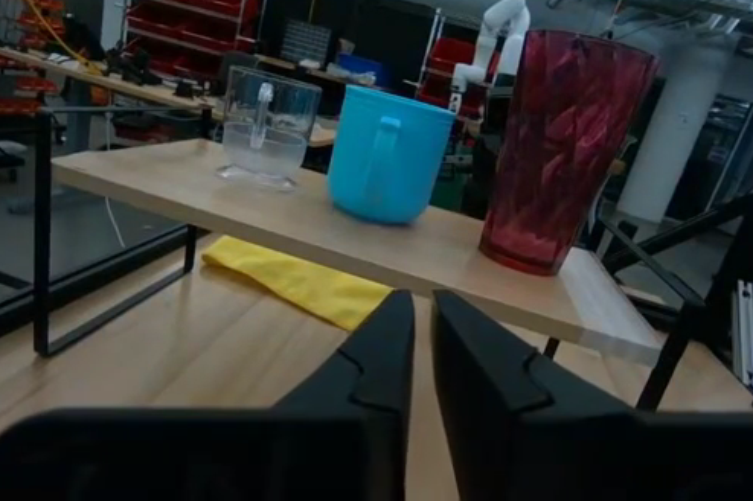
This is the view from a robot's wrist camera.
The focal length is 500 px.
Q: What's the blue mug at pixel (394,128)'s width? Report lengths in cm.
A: 8.1
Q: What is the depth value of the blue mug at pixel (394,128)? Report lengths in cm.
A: 33.7
